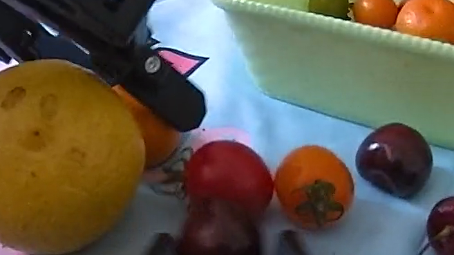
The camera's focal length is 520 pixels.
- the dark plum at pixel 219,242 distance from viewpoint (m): 0.151
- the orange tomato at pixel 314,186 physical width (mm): 25
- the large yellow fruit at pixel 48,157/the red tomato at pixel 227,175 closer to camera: large yellow fruit
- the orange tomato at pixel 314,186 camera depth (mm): 163
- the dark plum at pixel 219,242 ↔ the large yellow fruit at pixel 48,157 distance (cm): 5.6
